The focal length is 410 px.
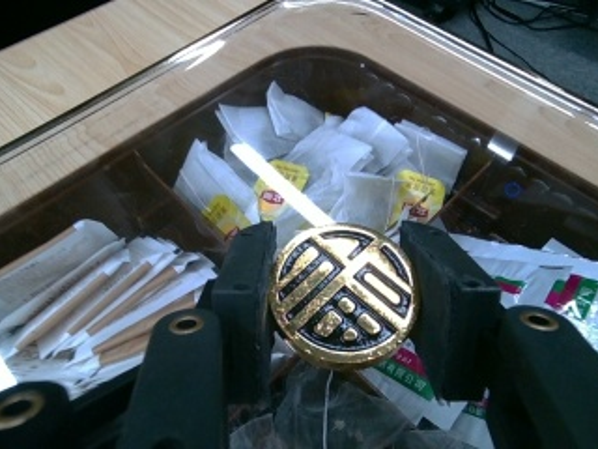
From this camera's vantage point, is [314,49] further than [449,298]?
Yes

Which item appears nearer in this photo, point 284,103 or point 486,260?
point 486,260

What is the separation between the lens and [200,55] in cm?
33.3

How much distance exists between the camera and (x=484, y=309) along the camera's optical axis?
2.83 inches

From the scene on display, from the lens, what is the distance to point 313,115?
238 mm

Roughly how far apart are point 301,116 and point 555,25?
5.409ft

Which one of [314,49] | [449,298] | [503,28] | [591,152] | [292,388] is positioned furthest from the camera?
[503,28]

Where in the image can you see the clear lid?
[187, 64]

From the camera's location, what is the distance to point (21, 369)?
6.32 inches

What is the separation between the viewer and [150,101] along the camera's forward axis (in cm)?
30.4

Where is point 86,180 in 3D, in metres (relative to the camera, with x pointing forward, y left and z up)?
(0.187, 0.098, 0.020)

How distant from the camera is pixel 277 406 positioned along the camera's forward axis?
0.138 meters

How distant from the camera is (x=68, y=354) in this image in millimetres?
162

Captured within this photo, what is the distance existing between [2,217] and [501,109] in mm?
306

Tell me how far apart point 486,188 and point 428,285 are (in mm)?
145

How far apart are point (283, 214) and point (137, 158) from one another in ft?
0.256

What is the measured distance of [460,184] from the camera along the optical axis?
0.206 meters

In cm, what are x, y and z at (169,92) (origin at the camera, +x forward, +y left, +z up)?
(30.9, 9.9, 10.0)
